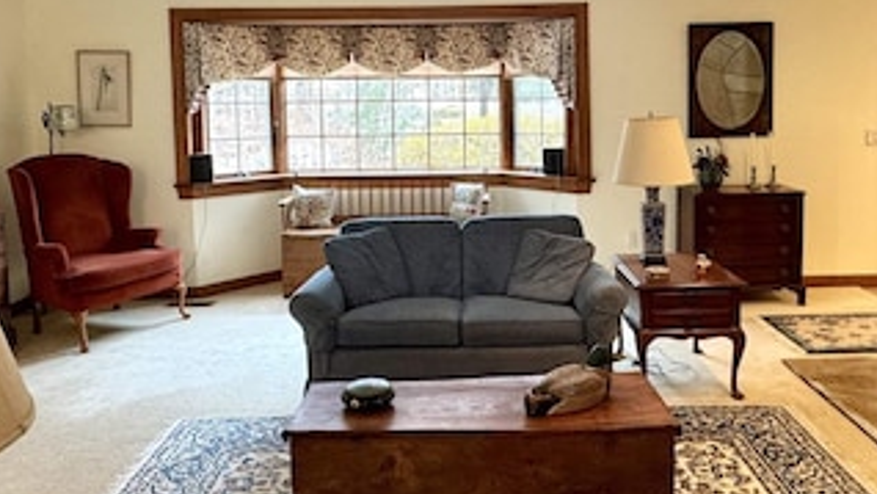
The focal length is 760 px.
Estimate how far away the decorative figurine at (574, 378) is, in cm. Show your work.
Endpoints: (524, 409), (614, 359)
Actual span ≈ 34.7 cm
Span in the image = √((614 − 524)² + (409 − 359)²) = 103 px
Depth = focal length × actual span / span in the image = 760 × 34.7 / 103 = 256.0 cm
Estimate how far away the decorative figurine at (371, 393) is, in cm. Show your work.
Endpoints: (340, 395), (395, 395)
Actual span ≈ 18.7 cm
Span in the image = 395 − 340 = 55 px
Depth = focal length × actual span / span in the image = 760 × 18.7 / 55 = 258.4 cm
